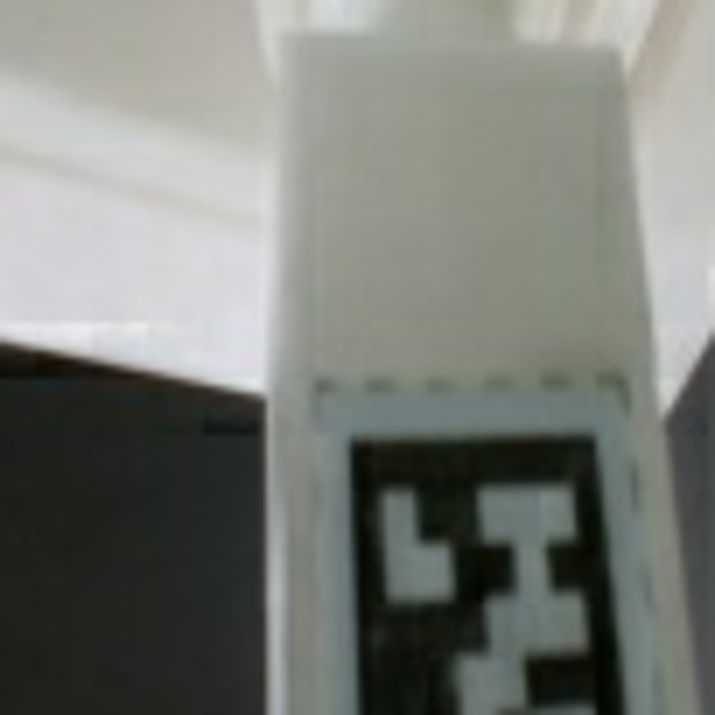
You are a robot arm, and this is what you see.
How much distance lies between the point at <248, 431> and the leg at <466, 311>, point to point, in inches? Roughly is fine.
Around 5 inches, point to point.

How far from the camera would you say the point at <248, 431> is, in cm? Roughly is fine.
That's 21 centimeters.

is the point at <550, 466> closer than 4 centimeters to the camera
no

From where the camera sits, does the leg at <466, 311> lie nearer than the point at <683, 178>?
yes

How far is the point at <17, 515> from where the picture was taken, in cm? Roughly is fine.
That's 22 centimeters.

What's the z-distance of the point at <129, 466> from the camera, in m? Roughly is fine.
Maybe 0.21 meters.

